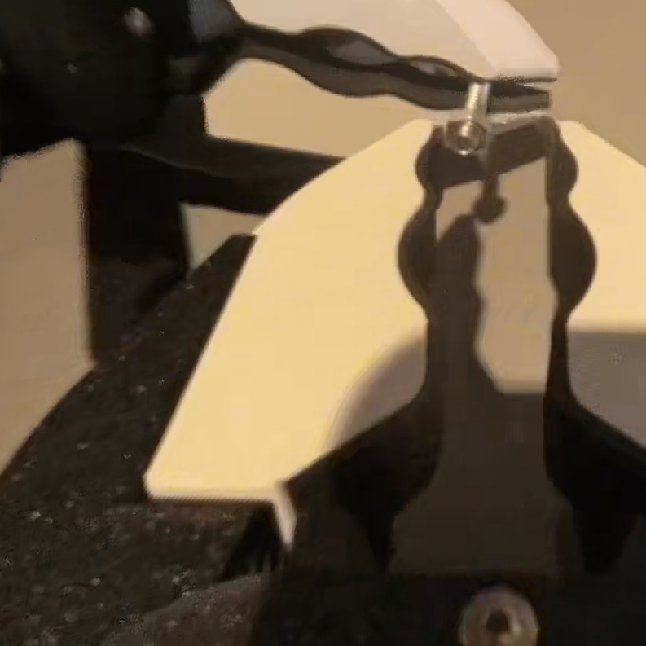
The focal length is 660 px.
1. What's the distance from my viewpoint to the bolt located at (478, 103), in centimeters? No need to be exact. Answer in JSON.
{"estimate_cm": 15}
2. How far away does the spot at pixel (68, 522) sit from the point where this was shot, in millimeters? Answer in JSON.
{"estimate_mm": 72}
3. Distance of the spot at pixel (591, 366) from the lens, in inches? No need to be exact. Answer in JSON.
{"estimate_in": 3}
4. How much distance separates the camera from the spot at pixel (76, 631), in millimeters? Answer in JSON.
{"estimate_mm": 65}
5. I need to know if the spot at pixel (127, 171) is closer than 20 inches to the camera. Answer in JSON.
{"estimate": true}
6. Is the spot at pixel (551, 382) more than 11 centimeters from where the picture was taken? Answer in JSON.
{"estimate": true}
